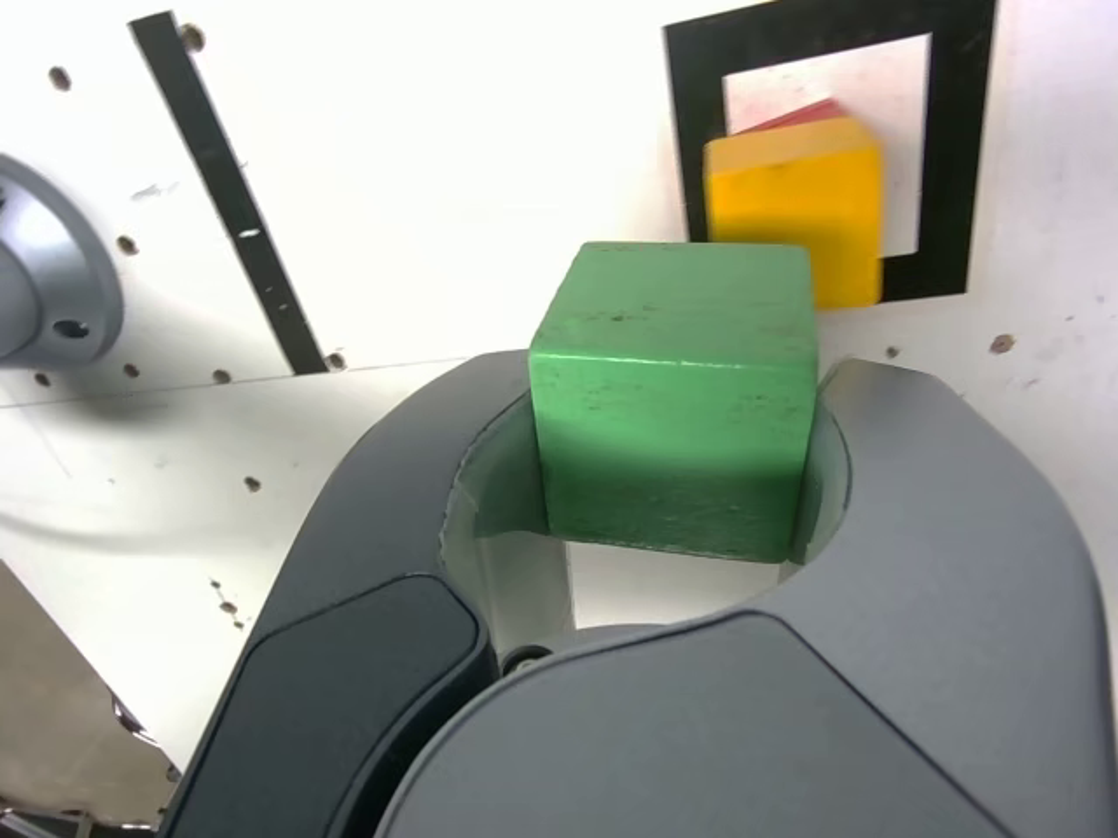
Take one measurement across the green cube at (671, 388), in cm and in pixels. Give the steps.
Actual size ~ 5.4 cm
Opposite edges: (665, 549), (678, 244)
Apparent size = sqrt((678 - 665)**2 + (549 - 244)**2) = 305 px
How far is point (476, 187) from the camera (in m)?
0.259
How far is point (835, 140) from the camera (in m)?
0.168
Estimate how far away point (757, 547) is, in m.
0.107
